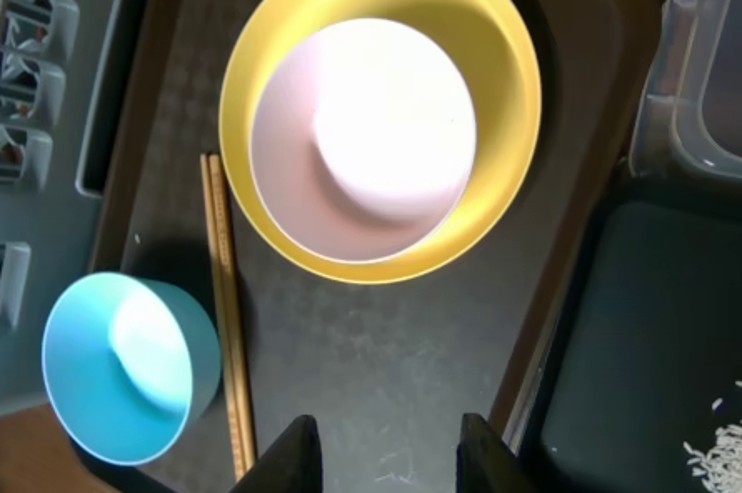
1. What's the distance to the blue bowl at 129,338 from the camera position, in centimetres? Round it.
38 centimetres
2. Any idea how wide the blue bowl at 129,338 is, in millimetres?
115 millimetres
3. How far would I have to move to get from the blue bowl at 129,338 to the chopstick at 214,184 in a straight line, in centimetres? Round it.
13 centimetres
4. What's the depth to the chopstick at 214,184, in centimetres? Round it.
35 centimetres
